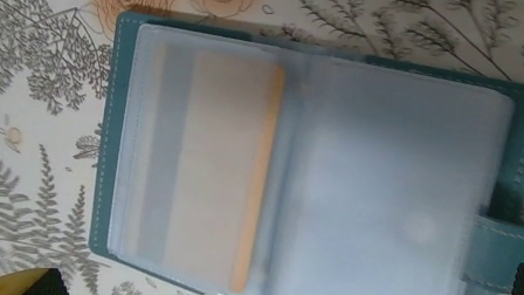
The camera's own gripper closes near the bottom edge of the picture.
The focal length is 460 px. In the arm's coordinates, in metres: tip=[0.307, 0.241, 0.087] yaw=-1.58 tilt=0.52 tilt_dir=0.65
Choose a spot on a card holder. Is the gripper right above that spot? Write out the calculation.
Card holder: pixel (376, 184)
Going straight down, the gripper lands at: (348, 216)
Gap right in the picture: about 0.010 m
Gap up in the picture: about 0.011 m
Picture right, in the arm's axes = (cos(yaw), sin(yaw)) = (cos(-1.58), sin(-1.58)) = (-0.009, -1.000)
Picture up, in the arm's axes = (-sin(yaw), cos(yaw)) = (1.000, -0.009)
Move = gap right * picture right + gap up * picture up = 0.010 * (-0.009, -1.000) + 0.011 * (1.000, -0.009) = (0.011, -0.010) m
Target = tip + move = (0.307, 0.241) + (0.011, -0.010) = (0.318, 0.231) m
Length of the move = sqrt(0.011^2 + (-0.010)^2) = 0.015 m
Lined up (within 0.02 m)? 0.015 < 0.02, so yes
